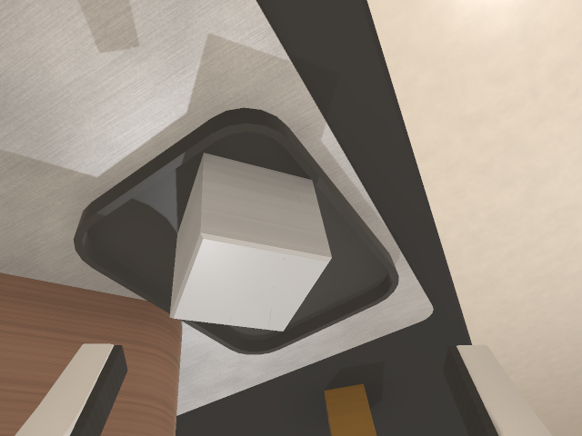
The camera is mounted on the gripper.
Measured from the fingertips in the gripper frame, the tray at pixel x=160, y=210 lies 5 cm left, 1 cm up and 7 cm forward.
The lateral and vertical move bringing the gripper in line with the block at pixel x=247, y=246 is 1 cm left and 2 cm up.
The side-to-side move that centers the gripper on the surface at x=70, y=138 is 7 cm left.
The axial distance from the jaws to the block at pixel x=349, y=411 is 11 cm.
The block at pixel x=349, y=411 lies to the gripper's right.
